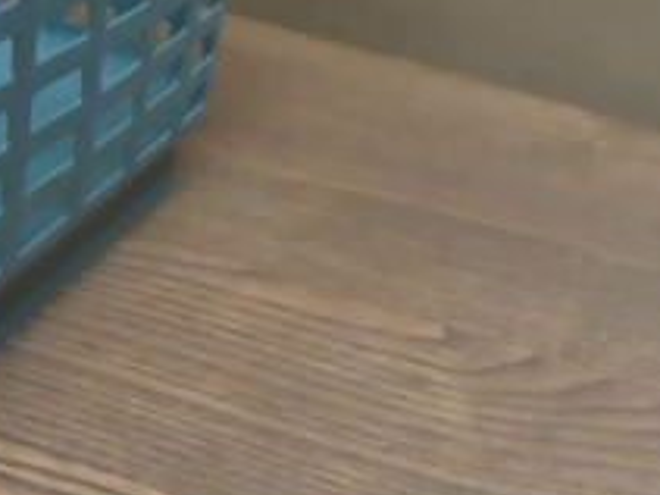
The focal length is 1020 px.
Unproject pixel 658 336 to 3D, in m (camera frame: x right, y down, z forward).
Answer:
(0.141, 0.038, 0.421)

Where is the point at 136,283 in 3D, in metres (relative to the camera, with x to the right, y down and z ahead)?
(-0.073, 0.014, 0.417)

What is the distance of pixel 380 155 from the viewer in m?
0.532

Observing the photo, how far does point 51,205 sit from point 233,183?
144mm

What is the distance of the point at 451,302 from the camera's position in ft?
1.406

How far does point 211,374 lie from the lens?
1.235ft

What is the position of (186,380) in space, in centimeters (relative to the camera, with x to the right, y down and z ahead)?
(-4.8, 4.6, 37.2)

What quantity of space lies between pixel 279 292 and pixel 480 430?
105 mm

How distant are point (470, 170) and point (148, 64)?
0.208 meters

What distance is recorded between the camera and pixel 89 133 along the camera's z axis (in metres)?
0.349

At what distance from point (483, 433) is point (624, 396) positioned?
6.4 cm

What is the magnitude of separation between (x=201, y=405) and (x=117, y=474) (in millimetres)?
40

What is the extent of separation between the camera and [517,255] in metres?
0.465

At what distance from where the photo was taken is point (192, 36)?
0.407 m

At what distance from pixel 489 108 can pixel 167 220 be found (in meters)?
0.228

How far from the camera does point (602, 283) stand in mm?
452

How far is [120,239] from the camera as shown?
1.445 ft

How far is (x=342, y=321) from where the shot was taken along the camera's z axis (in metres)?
0.411
